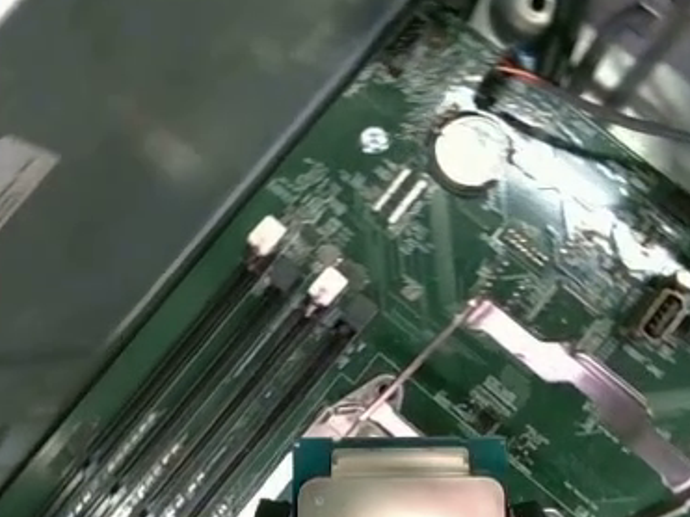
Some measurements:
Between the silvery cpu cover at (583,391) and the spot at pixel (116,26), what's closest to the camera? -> The spot at pixel (116,26).
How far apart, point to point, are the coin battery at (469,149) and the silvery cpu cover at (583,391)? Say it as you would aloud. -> Seventy-three millimetres.
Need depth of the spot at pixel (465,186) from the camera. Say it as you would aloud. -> Two hundred two millimetres.
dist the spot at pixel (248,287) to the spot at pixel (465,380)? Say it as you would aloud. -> Sixty-four millimetres.
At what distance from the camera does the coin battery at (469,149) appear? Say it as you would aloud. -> Two hundred one millimetres.
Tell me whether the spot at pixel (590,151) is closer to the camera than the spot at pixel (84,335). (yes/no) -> No.
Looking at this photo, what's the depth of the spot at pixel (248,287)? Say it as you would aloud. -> Two hundred one millimetres.
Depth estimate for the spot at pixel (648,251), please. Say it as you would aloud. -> Two hundred three millimetres.
